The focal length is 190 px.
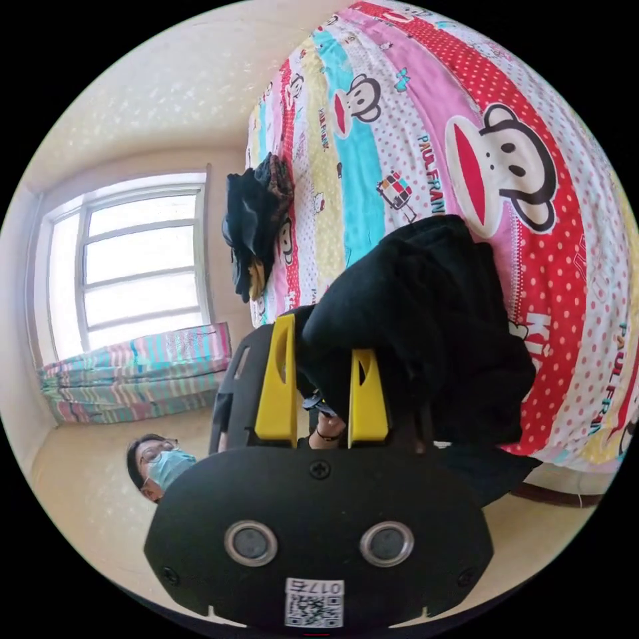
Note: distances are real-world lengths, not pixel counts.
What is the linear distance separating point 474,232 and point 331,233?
0.271 m

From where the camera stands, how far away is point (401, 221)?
9.24 inches

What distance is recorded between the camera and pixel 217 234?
114.7 cm

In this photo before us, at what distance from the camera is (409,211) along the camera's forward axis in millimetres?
220

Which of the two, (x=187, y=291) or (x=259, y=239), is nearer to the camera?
(x=259, y=239)

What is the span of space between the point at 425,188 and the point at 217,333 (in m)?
1.346

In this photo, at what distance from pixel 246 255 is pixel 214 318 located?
2.573 feet

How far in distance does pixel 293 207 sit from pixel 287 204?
24mm

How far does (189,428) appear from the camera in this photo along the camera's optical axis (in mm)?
943

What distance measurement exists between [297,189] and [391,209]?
1.061 ft

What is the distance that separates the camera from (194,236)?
117.3 cm

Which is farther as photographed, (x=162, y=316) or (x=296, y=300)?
(x=162, y=316)

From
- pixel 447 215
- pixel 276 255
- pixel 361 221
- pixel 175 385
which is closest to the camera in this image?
pixel 447 215

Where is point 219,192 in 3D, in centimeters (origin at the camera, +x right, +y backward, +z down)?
(-75.5, -107.0, -101.1)

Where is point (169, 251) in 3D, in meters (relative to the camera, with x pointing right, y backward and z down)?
(-1.158, -1.092, -0.578)

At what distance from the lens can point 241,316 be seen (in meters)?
1.294

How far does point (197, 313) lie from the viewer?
50.82 inches

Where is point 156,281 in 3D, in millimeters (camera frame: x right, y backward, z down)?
(-1237, -1071, -342)

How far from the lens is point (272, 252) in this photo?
0.637 m

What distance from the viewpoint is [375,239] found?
0.278 m

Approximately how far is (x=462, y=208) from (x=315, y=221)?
1.033 ft

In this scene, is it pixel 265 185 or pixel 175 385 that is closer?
pixel 265 185

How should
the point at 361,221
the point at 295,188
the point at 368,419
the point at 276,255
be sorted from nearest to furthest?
1. the point at 368,419
2. the point at 361,221
3. the point at 295,188
4. the point at 276,255
